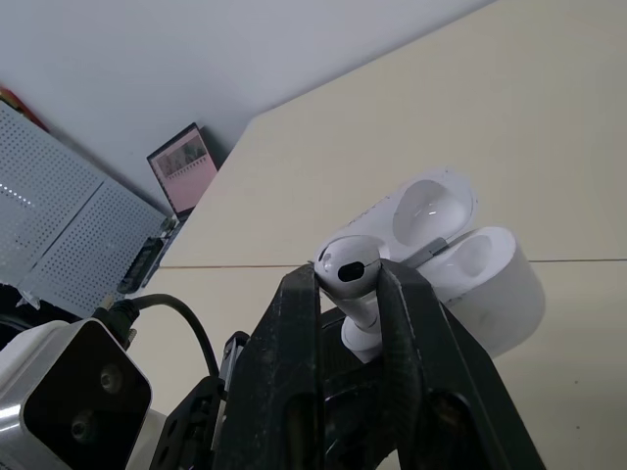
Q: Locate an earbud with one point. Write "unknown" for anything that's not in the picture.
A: <348, 270>
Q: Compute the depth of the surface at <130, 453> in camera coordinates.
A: 13.0 cm
